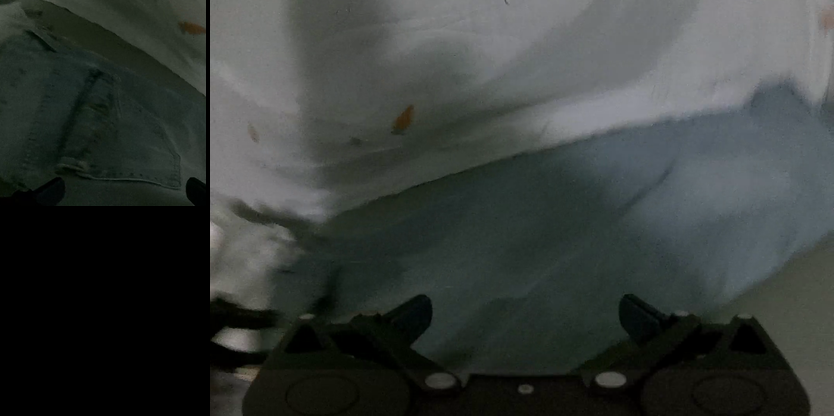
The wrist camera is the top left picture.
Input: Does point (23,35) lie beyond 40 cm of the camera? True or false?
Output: false
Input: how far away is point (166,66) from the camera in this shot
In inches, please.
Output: 17.6 in
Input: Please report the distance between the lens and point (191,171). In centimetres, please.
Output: 26.6 cm
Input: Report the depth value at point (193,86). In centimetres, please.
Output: 45.4 cm
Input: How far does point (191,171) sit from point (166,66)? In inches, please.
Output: 11.0 in
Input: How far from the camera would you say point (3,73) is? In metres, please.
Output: 0.179 m
